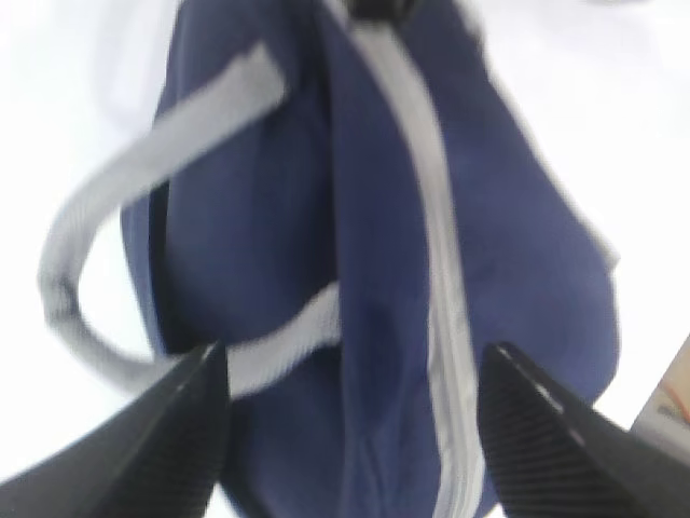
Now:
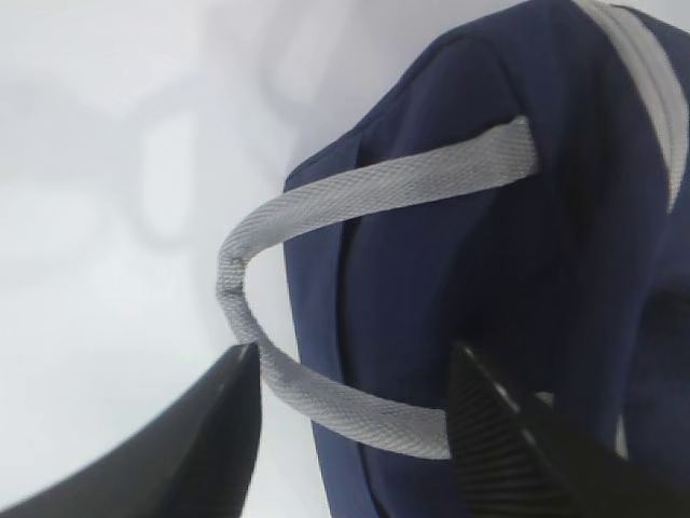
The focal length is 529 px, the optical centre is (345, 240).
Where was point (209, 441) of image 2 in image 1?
on the gripper
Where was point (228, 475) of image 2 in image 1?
on the gripper
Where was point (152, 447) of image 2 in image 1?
on the gripper
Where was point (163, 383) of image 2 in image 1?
[72, 440]
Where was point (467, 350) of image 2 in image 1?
on the gripper
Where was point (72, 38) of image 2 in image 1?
out of view
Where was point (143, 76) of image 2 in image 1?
out of view
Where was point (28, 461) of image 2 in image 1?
out of view
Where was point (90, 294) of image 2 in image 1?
out of view
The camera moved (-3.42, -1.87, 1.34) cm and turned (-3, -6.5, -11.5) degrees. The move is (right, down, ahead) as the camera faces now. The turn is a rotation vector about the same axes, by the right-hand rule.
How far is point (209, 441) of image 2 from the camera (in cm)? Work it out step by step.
Match in image 1: it moves with the camera, so can't triangulate
Estimated depth ≈ 8.1 cm
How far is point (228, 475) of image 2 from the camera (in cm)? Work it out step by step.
Match in image 1: it moves with the camera, so can't triangulate
Estimated depth ≈ 9.2 cm
